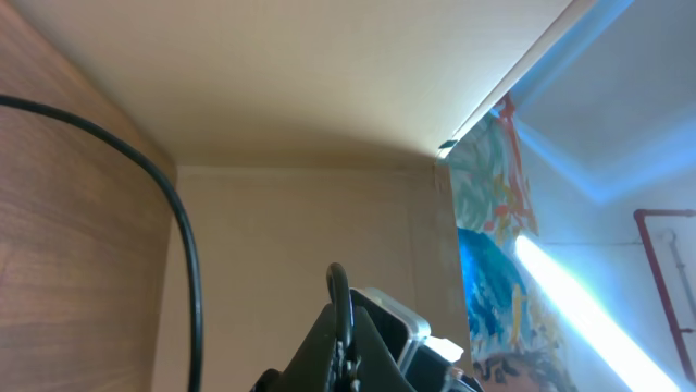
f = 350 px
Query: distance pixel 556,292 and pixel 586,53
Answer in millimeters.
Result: It's about 1572 mm.
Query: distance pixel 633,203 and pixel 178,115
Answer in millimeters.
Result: It's about 2443 mm.
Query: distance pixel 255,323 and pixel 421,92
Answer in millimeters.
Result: It's about 666 mm.
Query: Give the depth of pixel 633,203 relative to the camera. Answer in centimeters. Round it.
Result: Roughly 206 cm.
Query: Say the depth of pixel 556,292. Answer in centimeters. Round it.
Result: Somewhere near 229 cm.
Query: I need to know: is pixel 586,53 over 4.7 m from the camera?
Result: No
